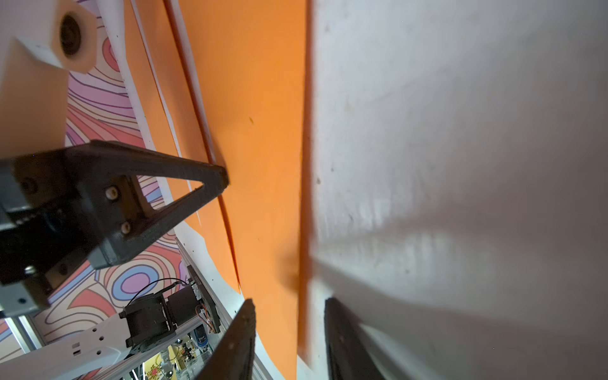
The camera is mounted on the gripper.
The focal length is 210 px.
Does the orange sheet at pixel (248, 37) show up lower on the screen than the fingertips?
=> No.
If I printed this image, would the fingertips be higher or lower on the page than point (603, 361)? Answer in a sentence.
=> The fingertips are higher in the image.
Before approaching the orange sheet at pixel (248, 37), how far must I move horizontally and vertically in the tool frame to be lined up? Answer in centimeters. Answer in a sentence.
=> It's 1.8 cm left and 10.0 cm up.
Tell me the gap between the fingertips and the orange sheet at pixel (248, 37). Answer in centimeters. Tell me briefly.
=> 10.7 cm, roughly.
